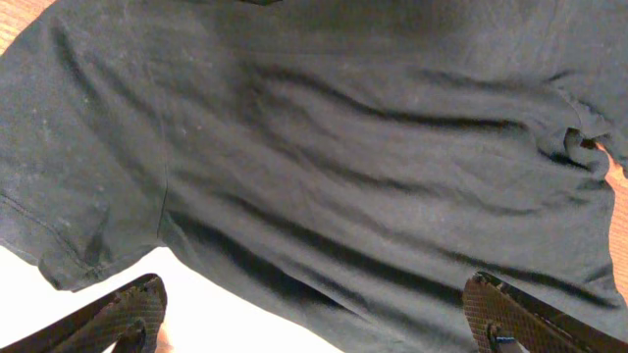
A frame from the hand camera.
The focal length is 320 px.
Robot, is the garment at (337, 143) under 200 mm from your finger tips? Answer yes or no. yes
